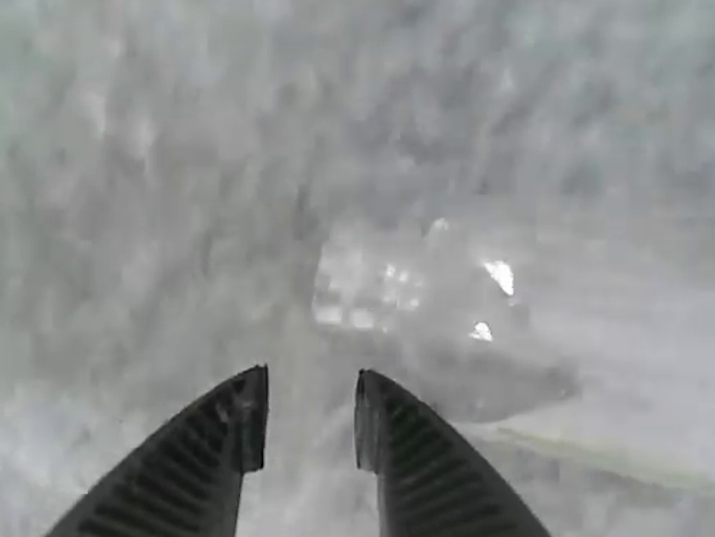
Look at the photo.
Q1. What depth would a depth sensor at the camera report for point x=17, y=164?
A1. 13.9 cm

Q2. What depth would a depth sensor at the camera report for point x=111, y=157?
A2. 13.4 cm

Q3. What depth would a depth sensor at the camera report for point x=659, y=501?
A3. 14.4 cm

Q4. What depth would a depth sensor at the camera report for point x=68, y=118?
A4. 13.3 cm

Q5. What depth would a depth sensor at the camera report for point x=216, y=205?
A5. 13.5 cm

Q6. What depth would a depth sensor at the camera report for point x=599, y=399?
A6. 13.7 cm

